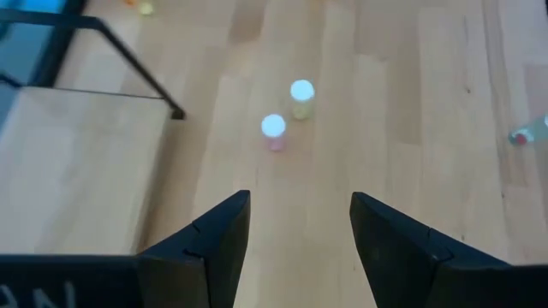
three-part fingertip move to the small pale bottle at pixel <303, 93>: 20 millimetres to the right, 15 millimetres up, 226 millimetres forward.
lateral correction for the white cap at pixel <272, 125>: 15 millimetres to the left.
